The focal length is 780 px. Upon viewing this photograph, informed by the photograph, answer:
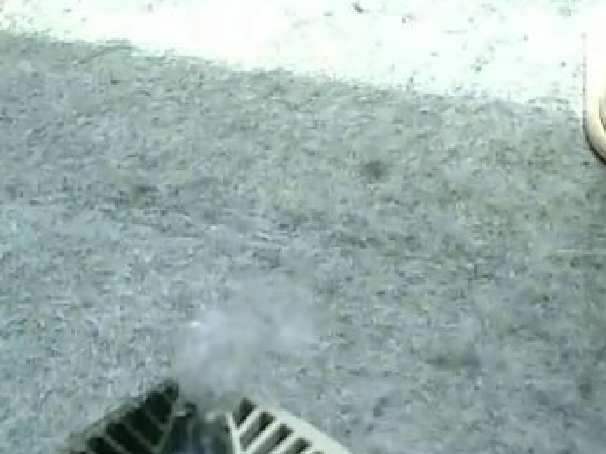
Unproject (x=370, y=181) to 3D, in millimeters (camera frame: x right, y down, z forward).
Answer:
(19, -13, 227)

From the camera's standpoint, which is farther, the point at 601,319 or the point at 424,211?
the point at 424,211

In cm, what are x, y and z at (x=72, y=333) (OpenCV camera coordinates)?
(-6.3, 2.9, 20.9)

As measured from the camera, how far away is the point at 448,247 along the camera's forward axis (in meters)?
0.212

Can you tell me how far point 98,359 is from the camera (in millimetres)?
204

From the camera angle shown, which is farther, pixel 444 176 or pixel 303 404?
pixel 444 176

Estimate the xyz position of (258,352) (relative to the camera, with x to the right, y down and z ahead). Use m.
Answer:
(-0.011, 0.032, 0.200)

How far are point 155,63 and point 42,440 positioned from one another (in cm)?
13.3

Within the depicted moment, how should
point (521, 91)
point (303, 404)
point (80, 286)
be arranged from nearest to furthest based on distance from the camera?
point (303, 404) → point (80, 286) → point (521, 91)

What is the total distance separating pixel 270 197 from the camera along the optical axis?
227 millimetres

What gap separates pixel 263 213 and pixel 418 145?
0.049 meters

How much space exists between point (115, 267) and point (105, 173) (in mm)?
36

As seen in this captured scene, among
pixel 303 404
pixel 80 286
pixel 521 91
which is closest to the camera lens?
pixel 303 404

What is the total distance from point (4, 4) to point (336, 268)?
0.175 m

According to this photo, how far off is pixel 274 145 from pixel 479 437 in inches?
4.10

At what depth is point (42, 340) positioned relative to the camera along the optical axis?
209 millimetres

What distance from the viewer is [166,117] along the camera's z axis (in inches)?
9.87

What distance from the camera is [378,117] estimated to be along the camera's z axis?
0.240m

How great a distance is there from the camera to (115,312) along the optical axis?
0.211 metres

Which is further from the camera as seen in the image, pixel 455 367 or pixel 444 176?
pixel 444 176

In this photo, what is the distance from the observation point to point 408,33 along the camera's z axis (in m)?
0.259

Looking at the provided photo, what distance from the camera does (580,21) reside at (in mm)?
254

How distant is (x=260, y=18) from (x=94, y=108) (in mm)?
65
